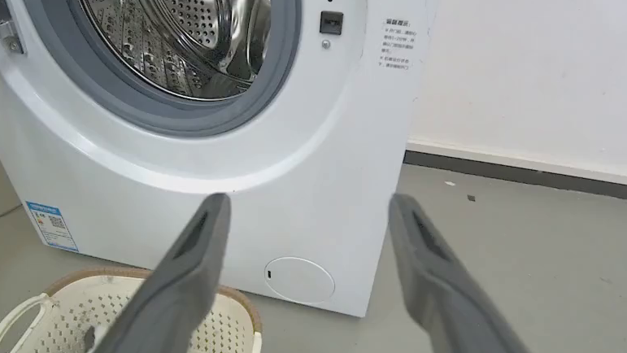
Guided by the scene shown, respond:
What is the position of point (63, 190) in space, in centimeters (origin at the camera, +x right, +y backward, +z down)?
(-40.3, -62.3, 2.3)

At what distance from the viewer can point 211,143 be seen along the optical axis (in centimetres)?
52.8

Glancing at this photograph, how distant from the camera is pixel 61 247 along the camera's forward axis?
0.72 meters

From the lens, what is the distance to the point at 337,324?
67.3 cm

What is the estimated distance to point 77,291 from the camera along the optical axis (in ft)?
1.77

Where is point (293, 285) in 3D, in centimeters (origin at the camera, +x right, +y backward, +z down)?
(-3.2, -63.8, 17.5)

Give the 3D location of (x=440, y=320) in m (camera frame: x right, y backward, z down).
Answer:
(0.025, -0.078, 0.028)

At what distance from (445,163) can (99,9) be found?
83.3 centimetres

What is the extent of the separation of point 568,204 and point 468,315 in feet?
3.51

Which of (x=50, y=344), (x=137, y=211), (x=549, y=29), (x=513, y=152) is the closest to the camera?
(x=50, y=344)

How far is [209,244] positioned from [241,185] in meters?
0.46

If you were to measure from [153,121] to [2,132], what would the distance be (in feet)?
0.84

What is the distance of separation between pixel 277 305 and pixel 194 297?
645 mm

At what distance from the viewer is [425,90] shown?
930 millimetres

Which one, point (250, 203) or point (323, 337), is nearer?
point (250, 203)

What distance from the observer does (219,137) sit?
0.52 meters

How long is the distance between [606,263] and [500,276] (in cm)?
24.2

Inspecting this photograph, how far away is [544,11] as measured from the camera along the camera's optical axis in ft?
2.60

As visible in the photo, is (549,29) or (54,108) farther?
(549,29)

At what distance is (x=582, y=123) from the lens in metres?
0.90

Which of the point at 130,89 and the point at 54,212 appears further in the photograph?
the point at 54,212

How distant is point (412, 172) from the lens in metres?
1.04

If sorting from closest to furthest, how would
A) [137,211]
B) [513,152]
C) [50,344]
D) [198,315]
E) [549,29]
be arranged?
[198,315] → [50,344] → [137,211] → [549,29] → [513,152]
